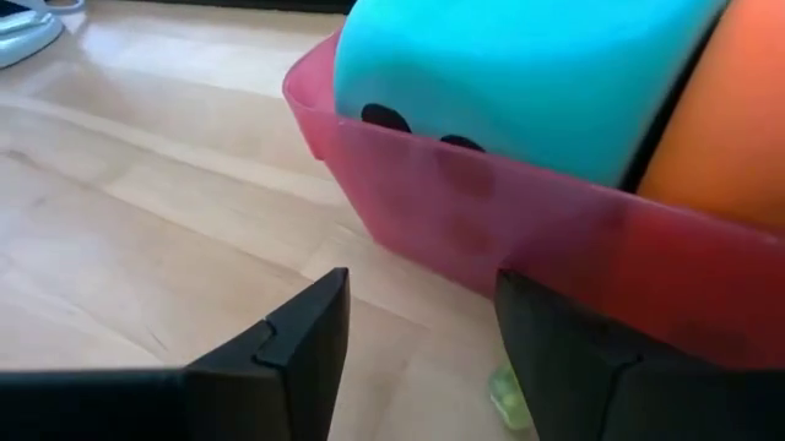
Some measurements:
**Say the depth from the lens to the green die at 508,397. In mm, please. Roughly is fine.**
107

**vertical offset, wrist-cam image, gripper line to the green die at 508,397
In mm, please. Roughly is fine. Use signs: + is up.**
-27

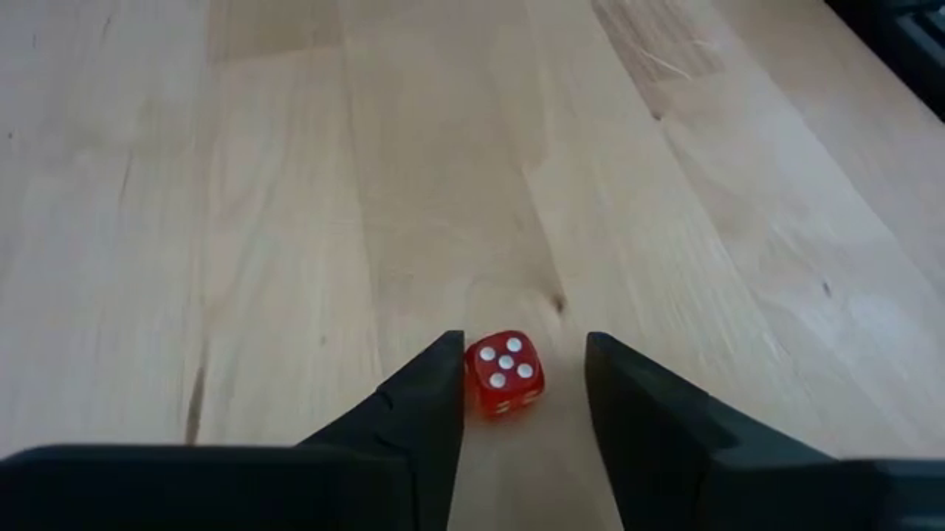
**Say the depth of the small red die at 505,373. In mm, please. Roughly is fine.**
114

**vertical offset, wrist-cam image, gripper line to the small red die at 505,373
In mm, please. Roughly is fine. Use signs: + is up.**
-7

